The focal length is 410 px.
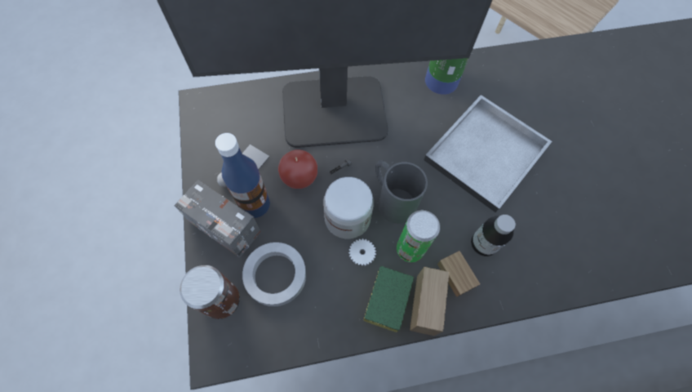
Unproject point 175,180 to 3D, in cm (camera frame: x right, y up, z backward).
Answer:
(-73.9, 6.6, -178.4)

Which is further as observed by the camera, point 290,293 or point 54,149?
point 54,149

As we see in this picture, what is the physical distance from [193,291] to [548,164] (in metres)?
0.727

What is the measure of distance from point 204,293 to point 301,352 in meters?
0.200

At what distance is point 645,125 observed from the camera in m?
0.905

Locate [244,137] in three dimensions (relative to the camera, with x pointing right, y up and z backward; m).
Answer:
(-0.216, 0.124, -0.872)

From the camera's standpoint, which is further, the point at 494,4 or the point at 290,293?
the point at 494,4

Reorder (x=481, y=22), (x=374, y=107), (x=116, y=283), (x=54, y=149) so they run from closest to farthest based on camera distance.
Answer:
(x=481, y=22) < (x=374, y=107) < (x=116, y=283) < (x=54, y=149)

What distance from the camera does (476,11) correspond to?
68.4cm

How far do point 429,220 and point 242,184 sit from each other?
0.308 metres

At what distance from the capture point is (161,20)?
7.101 ft

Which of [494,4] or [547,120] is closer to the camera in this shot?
[547,120]

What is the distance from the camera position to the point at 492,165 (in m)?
0.852

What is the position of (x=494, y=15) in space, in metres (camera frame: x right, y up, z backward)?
(0.804, 0.981, -2.229)

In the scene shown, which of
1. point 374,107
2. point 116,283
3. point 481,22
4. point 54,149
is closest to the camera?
point 481,22

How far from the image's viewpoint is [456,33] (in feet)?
2.376

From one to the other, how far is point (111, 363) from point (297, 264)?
1167 millimetres

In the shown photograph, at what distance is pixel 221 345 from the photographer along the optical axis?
70.1cm

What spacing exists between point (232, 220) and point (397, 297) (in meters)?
0.315

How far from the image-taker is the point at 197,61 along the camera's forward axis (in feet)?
2.358

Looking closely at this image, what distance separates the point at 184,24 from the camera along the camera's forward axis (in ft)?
2.117

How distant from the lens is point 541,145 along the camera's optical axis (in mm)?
874

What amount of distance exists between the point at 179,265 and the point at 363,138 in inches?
43.72
